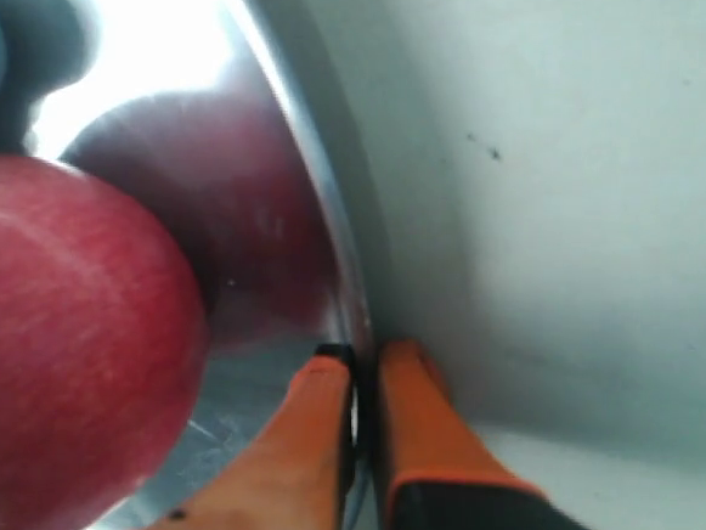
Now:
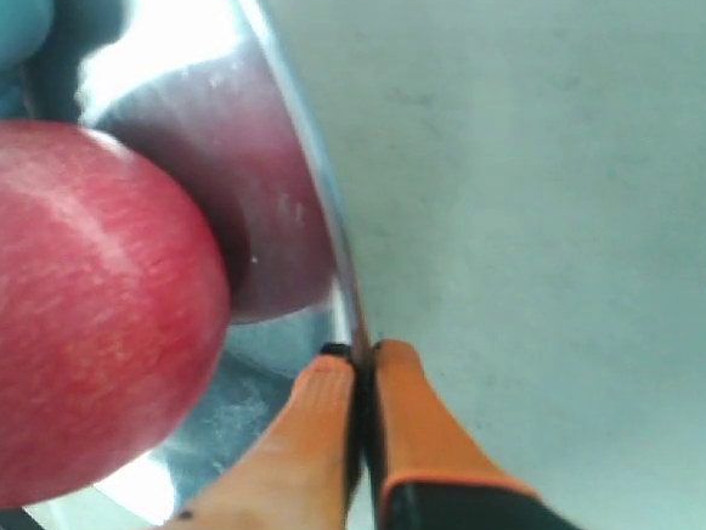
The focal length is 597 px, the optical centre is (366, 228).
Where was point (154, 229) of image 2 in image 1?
moved
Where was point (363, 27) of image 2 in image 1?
out of view
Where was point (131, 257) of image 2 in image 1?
moved
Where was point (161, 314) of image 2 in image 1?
moved
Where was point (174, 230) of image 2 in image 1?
moved
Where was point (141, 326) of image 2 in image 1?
moved
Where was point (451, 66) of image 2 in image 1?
out of view
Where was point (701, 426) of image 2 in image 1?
out of view
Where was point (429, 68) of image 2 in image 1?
out of view
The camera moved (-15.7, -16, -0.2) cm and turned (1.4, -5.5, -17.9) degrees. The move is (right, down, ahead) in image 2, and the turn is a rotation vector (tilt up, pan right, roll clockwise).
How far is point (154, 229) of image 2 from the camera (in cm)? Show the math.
Match in image 1: it moved, so can't triangulate
Depth ≈ 11.7 cm
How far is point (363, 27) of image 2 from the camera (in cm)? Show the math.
Match in image 1: out of view, so can't triangulate
Depth ≈ 19.0 cm
